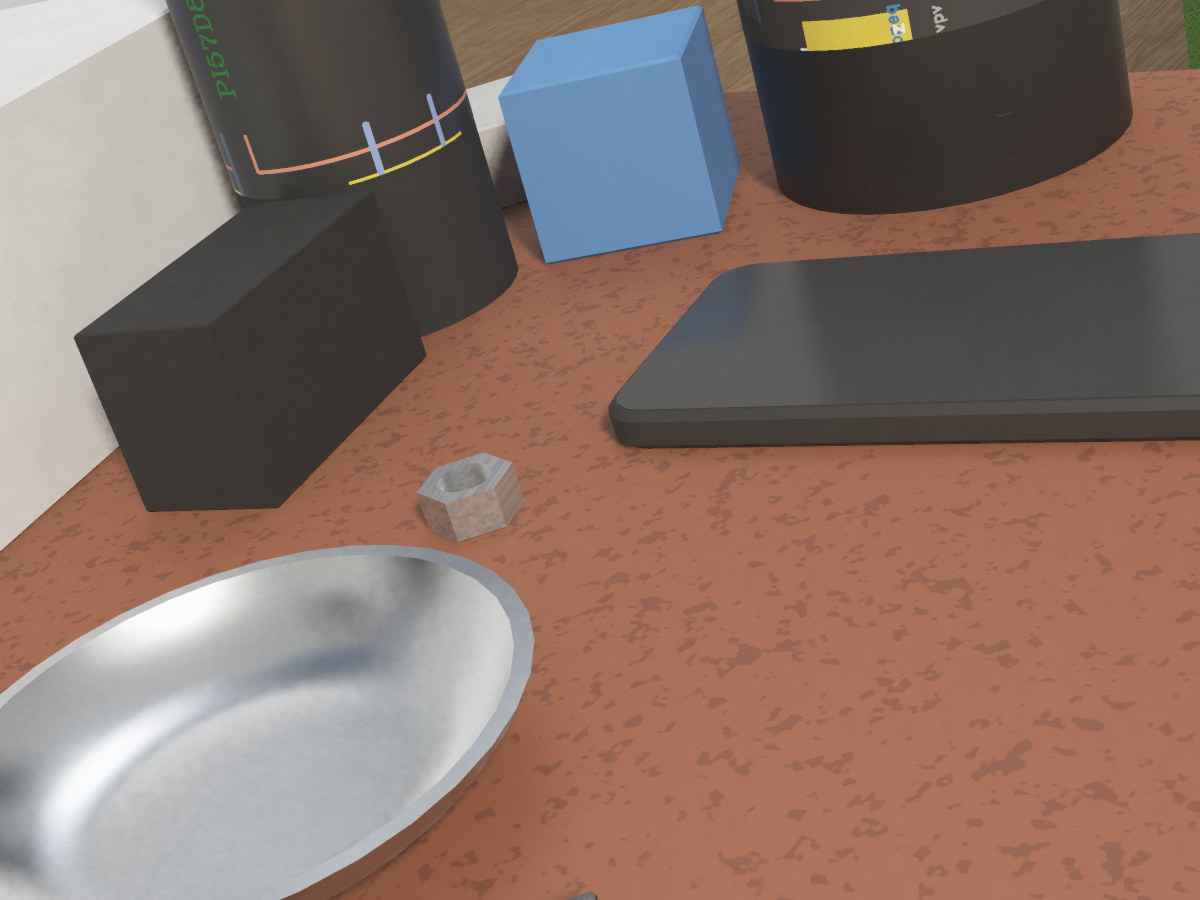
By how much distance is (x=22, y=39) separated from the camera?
0.450 metres

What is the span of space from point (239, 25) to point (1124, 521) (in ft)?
0.728

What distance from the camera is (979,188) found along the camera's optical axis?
0.409m

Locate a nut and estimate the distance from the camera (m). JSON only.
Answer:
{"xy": [471, 497], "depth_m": 0.324}

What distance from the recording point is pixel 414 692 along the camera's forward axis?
27.8 cm

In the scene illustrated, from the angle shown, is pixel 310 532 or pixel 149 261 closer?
pixel 310 532

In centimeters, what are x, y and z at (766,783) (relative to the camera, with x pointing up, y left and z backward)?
(-4.5, -2.2, -24.3)

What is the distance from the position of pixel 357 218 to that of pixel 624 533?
11.3 centimetres

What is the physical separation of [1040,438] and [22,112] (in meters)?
0.227

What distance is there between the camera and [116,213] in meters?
0.414

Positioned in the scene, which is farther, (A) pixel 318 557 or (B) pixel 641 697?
(A) pixel 318 557

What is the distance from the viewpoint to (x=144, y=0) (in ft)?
1.493

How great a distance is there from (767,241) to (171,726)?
19.5 centimetres

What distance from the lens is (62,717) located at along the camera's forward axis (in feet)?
0.935

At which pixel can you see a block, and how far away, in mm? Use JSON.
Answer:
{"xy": [254, 353], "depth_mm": 355}

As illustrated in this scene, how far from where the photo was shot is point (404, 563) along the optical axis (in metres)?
0.290

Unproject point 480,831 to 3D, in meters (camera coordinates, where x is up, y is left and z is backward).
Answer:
(-0.053, 0.017, -0.250)

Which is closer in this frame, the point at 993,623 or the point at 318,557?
the point at 993,623

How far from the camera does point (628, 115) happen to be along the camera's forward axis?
42.3 centimetres
